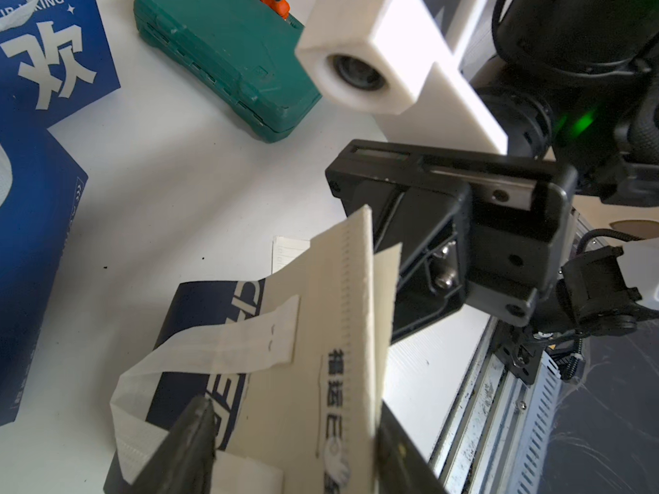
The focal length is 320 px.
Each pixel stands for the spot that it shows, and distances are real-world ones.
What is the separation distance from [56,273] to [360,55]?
0.32 metres

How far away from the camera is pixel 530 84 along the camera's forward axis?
0.617 ft

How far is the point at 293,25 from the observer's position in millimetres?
456

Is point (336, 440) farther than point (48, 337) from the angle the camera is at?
No

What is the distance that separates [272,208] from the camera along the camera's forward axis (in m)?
0.39

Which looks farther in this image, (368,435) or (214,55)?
(214,55)

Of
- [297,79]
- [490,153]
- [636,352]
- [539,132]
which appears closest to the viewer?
[490,153]

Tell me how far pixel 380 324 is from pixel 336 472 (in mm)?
37

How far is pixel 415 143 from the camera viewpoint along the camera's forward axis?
161 millimetres

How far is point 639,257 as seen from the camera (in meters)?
0.40

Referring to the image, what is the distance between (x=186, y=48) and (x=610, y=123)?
0.41 metres

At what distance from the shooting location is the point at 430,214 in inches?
5.31

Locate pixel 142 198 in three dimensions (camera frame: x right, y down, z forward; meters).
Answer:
(-0.201, -0.048, 0.321)

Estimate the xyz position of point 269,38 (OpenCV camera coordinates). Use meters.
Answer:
(-0.081, -0.261, 0.412)

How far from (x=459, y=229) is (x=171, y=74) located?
16.22 inches

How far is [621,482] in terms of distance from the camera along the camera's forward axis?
49.0 cm

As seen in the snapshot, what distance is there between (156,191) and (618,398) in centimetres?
70.7

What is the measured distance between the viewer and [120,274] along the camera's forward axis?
28.8 cm

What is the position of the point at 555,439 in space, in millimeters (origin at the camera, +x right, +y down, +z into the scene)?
(284, 230, 465)

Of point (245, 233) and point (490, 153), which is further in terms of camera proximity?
point (245, 233)

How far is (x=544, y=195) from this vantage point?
13.2 cm

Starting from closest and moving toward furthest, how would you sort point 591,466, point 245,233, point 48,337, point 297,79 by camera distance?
point 48,337
point 245,233
point 297,79
point 591,466

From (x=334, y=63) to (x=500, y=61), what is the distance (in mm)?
148
